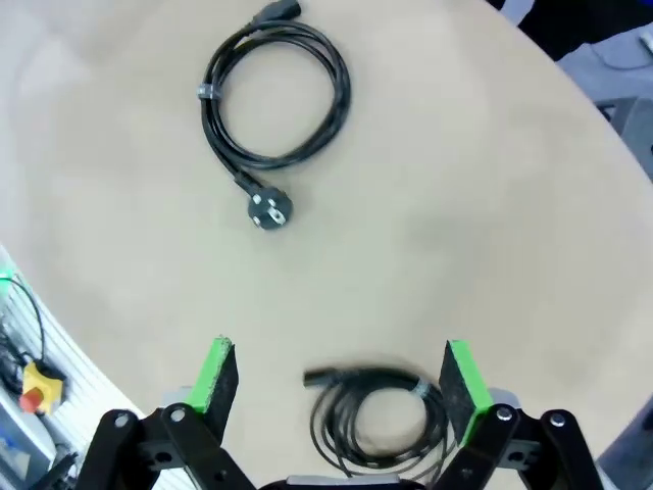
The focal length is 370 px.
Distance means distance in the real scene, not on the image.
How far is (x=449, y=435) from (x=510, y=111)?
0.334 meters

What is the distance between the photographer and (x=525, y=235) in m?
0.318

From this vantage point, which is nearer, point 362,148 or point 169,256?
point 362,148

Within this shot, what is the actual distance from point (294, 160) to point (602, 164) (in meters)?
0.315

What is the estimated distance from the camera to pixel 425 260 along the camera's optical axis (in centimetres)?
33.0

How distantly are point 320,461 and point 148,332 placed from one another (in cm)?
23.8

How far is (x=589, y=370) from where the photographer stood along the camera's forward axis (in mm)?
326

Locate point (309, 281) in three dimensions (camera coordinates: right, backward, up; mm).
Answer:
(-16, -342, -27)

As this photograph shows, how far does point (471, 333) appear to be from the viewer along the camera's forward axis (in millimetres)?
334

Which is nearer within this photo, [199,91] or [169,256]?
[199,91]

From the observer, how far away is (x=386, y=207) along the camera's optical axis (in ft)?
1.074

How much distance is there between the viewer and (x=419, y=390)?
1.075ft

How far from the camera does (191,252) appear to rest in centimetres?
35.0

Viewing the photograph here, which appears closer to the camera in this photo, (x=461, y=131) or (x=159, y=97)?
(x=461, y=131)

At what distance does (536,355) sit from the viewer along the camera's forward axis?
33.0cm

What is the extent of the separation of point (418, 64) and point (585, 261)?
10.12 inches

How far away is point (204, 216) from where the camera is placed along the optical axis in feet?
1.129

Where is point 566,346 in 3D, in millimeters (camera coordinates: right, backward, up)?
(254, -326, -100)

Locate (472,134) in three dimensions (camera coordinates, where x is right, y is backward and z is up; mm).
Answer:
(135, -311, 109)

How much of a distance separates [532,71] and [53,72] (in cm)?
56.2

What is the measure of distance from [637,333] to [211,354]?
1.486 ft
